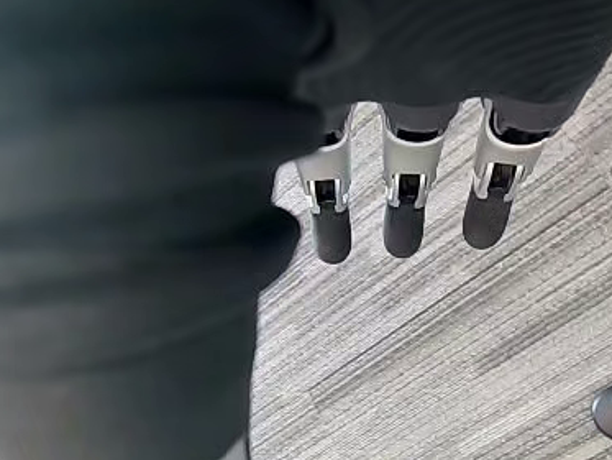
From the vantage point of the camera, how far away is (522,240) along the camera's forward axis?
0.555m

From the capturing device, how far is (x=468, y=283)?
1.869ft

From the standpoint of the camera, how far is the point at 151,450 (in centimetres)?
5.5

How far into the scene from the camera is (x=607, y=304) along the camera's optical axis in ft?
1.626

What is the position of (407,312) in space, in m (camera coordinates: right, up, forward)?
(0.124, -0.101, 0.590)

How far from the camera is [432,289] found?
0.581 metres

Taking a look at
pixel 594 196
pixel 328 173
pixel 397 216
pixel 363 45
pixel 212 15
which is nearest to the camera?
pixel 212 15

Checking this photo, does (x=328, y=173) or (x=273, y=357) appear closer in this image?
(x=328, y=173)

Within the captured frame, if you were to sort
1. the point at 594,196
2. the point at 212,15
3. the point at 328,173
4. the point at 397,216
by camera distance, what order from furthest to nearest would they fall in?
the point at 594,196 > the point at 397,216 > the point at 328,173 > the point at 212,15

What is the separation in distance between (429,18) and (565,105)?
56mm

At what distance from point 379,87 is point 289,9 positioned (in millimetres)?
30

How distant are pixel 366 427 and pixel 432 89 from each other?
1.886 ft

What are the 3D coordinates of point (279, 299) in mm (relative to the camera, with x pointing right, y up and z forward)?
(-36, -98, 696)

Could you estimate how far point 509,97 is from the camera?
9.1 centimetres

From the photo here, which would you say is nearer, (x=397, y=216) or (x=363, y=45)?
(x=363, y=45)

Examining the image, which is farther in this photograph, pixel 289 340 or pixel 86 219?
pixel 289 340

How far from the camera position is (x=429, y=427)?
21.57 inches

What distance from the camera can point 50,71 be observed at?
44 mm

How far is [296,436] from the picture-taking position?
2.080 feet

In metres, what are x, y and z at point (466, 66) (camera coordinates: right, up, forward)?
(0.025, 0.025, 0.077)

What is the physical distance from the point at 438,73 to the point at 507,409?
0.537m

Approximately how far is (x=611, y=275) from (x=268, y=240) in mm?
555

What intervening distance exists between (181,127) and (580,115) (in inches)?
24.04
